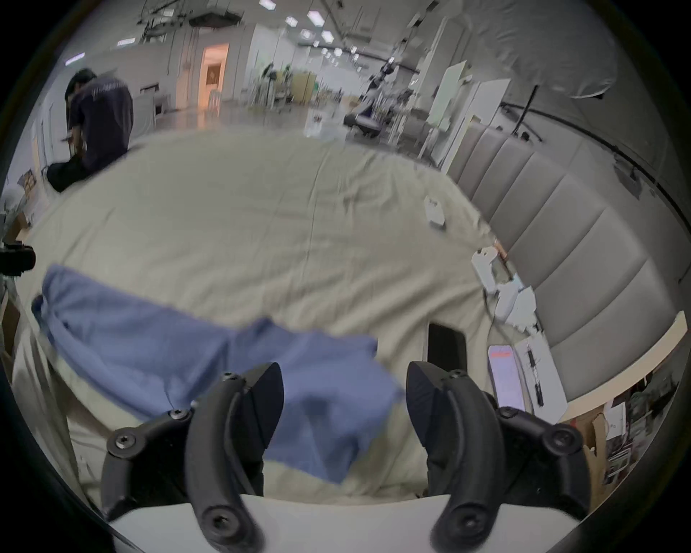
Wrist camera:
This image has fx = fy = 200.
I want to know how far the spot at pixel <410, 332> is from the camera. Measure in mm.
It's roughly 274 millimeters from the lens.

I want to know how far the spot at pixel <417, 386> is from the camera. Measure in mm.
It's roughly 97 millimeters from the lens.

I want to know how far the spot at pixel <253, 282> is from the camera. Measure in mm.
It's roughly 264 millimeters from the lens.

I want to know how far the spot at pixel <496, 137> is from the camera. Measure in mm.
It's roughly 535 millimeters from the lens.

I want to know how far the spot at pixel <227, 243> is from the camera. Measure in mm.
It's roughly 291 millimeters from the lens.

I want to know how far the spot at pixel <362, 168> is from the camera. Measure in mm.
It's roughly 634 millimeters from the lens.

